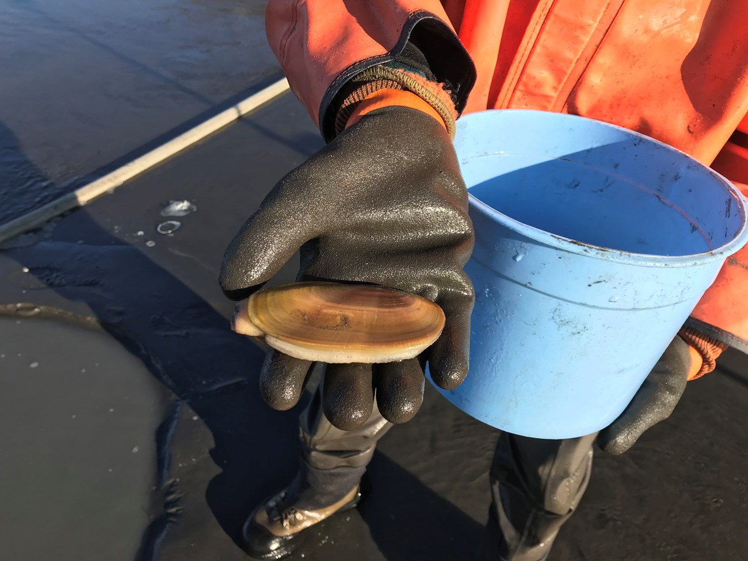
Farther one, the glove cuff near (396, 84) or the glove finger near (267, 241)?
Answer: That would be the glove cuff.
Is point (526, 423) further back in the scene than the clam shell near (346, 322)? (Y/N)
Answer: Y
the depth at the black rubber glove near (373, 241)?
Answer: The camera is 421 millimeters from the black rubber glove near (373, 241).
From the camera, how far is point (458, 362)?
Answer: Close to 397 millimeters.
Who's closer to the camera, point (313, 206) or point (544, 454)?
Answer: Point (313, 206).
Work out how far the black rubber glove near (373, 241) is from the clam shell near (346, 322).
Answer: It's about 67 millimeters.
